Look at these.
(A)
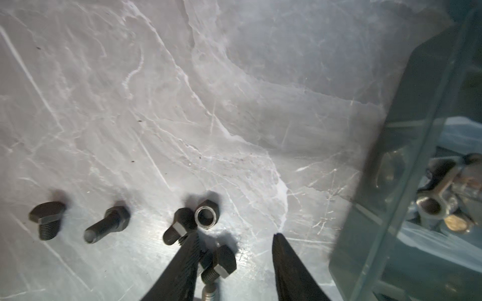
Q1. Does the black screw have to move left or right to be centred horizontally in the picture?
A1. right

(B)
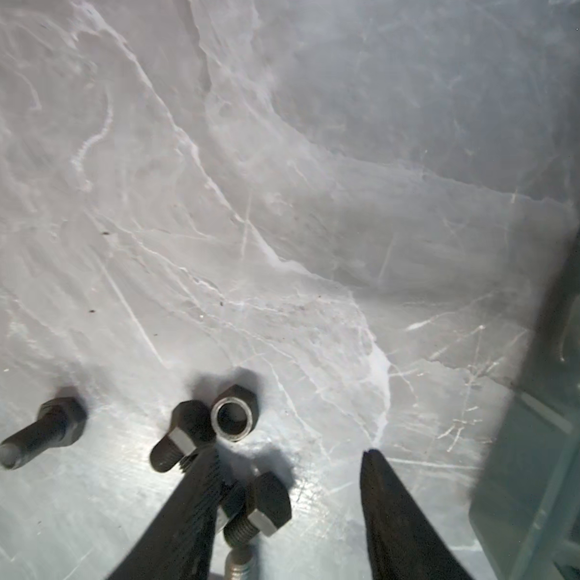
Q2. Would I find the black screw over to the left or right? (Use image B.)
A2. left

